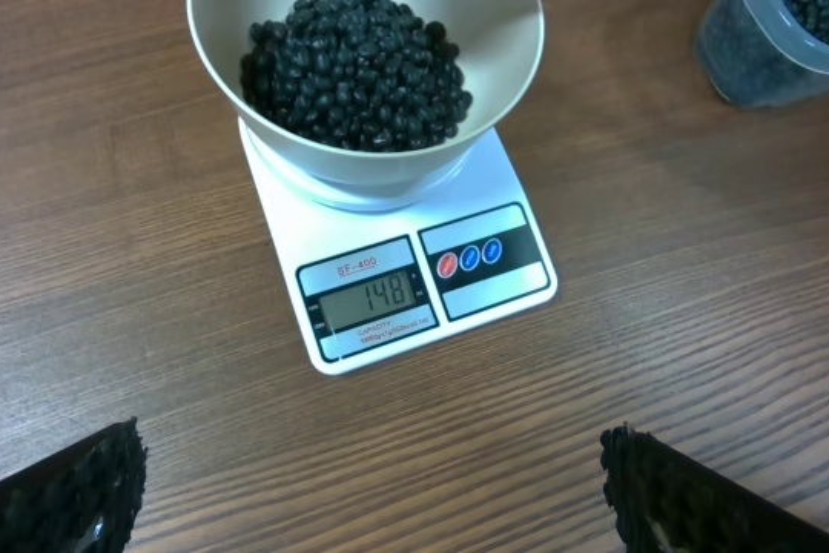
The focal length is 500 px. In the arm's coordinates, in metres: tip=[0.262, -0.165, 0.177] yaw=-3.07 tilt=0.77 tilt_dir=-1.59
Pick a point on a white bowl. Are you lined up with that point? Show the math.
White bowl: at (496, 28)
Where the gripper would land if lowered vertically: (353, 442)
Offset right in the picture ≈ 0.071 m
Offset up in the picture ≈ 0.219 m
Picture right, in the arm's axes = (cos(yaw), sin(yaw)) = (cos(-3.07), sin(-3.07)) = (-0.997, -0.072)
Picture up, in the arm's axes = (-sin(yaw), cos(yaw)) = (0.072, -0.997)
Move = offset right × picture right + offset up × picture up = 0.071 × (-0.997, -0.072) + 0.219 × (0.072, -0.997) = (-0.055, -0.223) m
Target = tip + move = (0.262, -0.165) + (-0.055, -0.223) = (0.207, -0.388) m
Distance to move = √((-0.055)² + (-0.223)²) = 0.230 m
Lined up (within 0.02 m)? 0.230 ≥ 0.02, so no
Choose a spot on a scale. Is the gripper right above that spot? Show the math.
Scale: at (413, 258)
Where the gripper would land if lowered vertically: (353, 442)
Offset right in the picture ≈ 0.031 m
Offset up in the picture ≈ 0.101 m
Picture right, in the arm's axes = (cos(yaw), sin(yaw)) = (cos(-3.07), sin(-3.07)) = (-0.997, -0.072)
Picture up, in the arm's axes = (-sin(yaw), cos(yaw)) = (0.072, -0.997)
Move = offset right × picture right + offset up × picture up = 0.031 × (-0.997, -0.072) + 0.101 × (0.072, -0.997) = (-0.024, -0.103) m
Target = tip + move = (0.262, -0.165) + (-0.024, -0.103) = (0.238, -0.268) m
Distance to move = √((-0.024)² + (-0.103)²) = 0.106 m
Lined up (within 0.02 m)? 0.106 ≥ 0.02, so no
